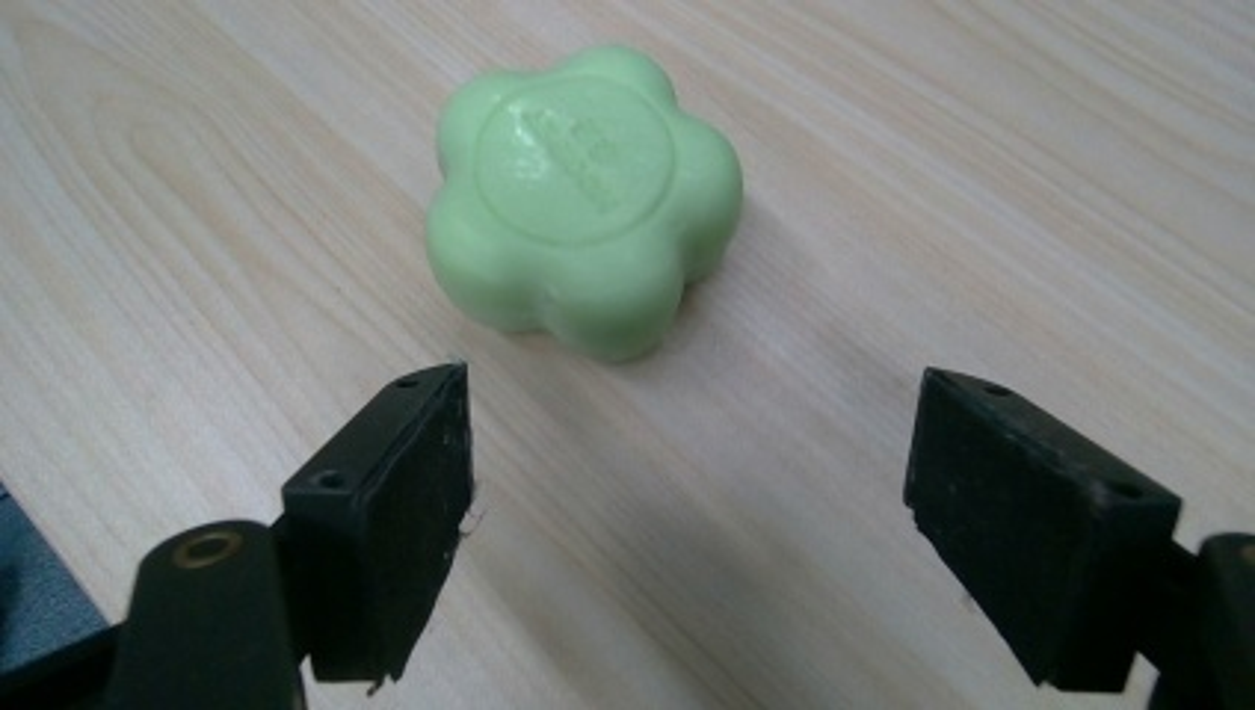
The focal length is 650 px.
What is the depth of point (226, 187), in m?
0.161
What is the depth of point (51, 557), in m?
0.132
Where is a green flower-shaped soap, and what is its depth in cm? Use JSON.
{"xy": [587, 211], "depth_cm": 11.9}
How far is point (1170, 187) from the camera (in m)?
0.165
